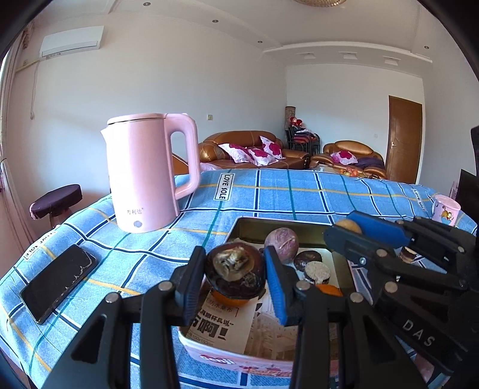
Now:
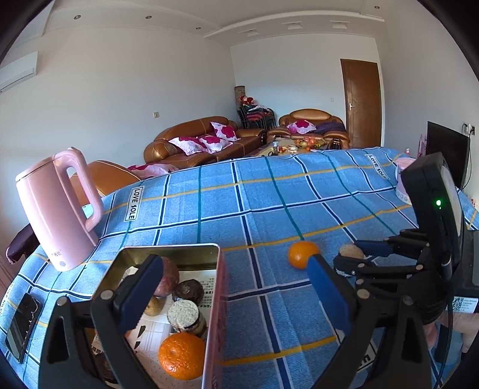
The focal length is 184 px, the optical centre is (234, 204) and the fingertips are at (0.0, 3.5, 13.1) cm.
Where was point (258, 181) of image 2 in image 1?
[337, 192]
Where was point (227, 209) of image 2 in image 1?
[316, 208]
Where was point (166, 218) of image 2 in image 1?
[261, 205]
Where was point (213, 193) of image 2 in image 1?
[302, 194]
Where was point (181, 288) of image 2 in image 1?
[304, 256]
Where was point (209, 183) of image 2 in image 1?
[298, 185]
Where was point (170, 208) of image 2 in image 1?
[264, 197]
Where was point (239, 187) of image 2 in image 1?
[323, 193]
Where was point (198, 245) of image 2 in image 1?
[319, 225]
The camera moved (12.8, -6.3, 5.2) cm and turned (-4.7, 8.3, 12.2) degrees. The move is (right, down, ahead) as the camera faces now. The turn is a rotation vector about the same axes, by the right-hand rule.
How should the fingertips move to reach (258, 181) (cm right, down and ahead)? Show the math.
Match in image 1: (337, 192)
Lens distortion: too large to triangulate
Estimated depth ≈ 37.2 cm
Right of the camera ≈ 5.0 cm
Down from the camera ≈ -4.8 cm
From the fingertips = (right, down, depth) - fingertips = (5.0, -4.8, 37.2) - (0.0, 3.5, 13.1) = (5.0, -8.3, 24.1) cm
If I closed now, would that point be between the fingertips? no
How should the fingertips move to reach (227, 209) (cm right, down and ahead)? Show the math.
Match in image 1: (316, 208)
Lens distortion: too large to triangulate
Estimated depth ≈ 33.1 cm
Right of the camera = (x - centre x) × depth / focal length = (227 - 234) × 33.1 / 184 = -1.3 cm
Down from the camera = (y - centre y) × depth / focal length = (209 - 204) × 33.1 / 184 = 0.9 cm
From the fingertips = (right, down, depth) - fingertips = (-1.3, 0.9, 33.1) - (0.0, 3.5, 13.1) = (-1.3, -2.6, 20.0) cm
If I closed now, would that point be between the fingertips? no
